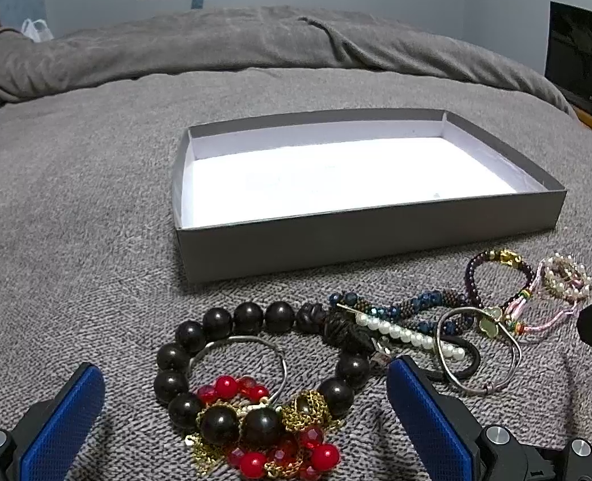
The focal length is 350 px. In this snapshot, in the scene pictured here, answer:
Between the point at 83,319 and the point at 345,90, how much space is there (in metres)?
0.546

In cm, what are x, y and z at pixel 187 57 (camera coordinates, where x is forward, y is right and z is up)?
(70.4, -23.5, 43.1)

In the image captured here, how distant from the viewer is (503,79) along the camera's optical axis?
75.6cm

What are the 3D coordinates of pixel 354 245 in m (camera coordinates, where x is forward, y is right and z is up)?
(0.191, 0.032, -0.003)

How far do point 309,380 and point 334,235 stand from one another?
0.257 ft

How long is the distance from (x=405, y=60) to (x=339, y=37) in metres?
0.168

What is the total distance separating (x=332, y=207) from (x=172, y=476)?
203 mm

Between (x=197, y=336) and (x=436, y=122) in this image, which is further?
(x=436, y=122)

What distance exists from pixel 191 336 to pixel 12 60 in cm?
106.9

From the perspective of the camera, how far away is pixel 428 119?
0.367 m

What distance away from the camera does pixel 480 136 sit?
323 mm

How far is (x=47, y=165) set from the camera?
0.337 meters

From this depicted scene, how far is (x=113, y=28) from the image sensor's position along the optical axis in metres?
0.995

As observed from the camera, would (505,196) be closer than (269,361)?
No

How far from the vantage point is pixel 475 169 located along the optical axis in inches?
12.43

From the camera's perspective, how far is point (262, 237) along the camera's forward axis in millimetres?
175

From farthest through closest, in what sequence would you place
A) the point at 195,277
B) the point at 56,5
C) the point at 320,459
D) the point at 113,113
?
the point at 56,5
the point at 113,113
the point at 195,277
the point at 320,459

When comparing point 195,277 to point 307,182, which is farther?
point 307,182

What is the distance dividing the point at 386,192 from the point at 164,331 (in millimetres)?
199

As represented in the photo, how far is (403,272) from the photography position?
0.643 ft

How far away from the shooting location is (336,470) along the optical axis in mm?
104

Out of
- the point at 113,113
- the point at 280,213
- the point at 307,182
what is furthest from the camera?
the point at 113,113

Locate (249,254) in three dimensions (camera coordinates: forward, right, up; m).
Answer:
(0.179, -0.024, -0.007)
